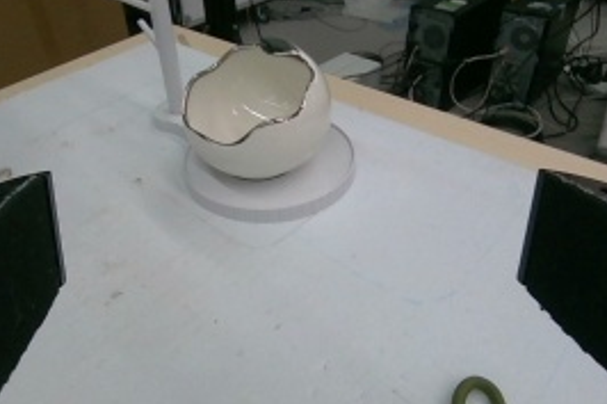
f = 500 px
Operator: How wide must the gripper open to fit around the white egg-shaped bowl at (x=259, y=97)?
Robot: Something like 13.0 centimetres.
